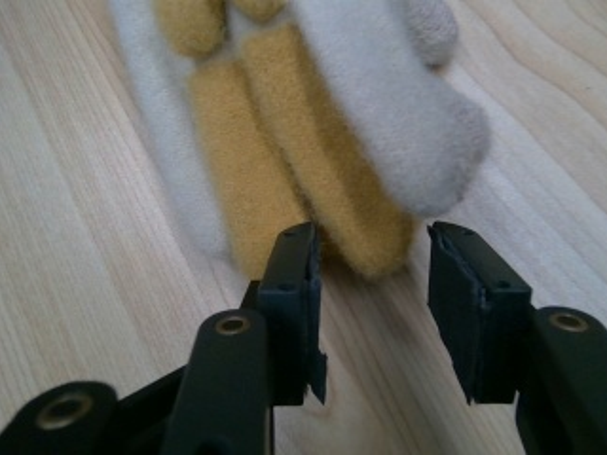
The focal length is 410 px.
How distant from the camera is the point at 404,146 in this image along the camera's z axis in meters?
0.095

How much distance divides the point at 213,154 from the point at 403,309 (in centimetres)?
7.1

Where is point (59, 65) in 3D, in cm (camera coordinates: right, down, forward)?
(-8.6, -5.8, 15.3)

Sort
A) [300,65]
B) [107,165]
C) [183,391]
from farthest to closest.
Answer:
[107,165] → [300,65] → [183,391]

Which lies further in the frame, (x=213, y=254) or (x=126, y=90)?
(x=126, y=90)

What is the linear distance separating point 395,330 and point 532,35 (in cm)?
10.7

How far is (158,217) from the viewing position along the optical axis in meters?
0.133

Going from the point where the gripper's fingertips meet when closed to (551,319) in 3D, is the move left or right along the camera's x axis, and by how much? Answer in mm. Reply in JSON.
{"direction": "right", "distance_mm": 21}

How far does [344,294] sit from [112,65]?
0.114 meters

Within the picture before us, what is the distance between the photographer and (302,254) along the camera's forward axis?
0.080m

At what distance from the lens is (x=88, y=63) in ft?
0.497

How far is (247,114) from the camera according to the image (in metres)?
0.125

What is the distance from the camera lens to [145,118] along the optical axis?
0.139 meters

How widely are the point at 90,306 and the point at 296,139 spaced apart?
8.0 cm

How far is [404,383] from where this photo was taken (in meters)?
0.110

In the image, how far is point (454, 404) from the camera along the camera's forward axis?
4.21 inches

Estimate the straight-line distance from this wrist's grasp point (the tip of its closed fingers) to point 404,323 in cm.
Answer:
2.3

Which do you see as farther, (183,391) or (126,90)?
(126,90)

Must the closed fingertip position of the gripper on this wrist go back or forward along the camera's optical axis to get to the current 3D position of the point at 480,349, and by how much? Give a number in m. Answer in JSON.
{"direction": "back", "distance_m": 0.043}

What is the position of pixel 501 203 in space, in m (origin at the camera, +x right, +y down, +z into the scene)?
(0.059, -0.007, 0.118)

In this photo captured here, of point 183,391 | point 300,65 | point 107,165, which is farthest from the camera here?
point 107,165

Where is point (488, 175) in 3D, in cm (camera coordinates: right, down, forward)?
(5.6, -1.6, 12.1)

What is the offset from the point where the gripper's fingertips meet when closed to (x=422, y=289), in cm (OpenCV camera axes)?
(1.5, 1.1, 0.4)

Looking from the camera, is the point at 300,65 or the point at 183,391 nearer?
the point at 183,391

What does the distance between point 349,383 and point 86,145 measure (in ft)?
0.375

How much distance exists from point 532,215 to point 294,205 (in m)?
0.071

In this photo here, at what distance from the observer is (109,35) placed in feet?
0.503
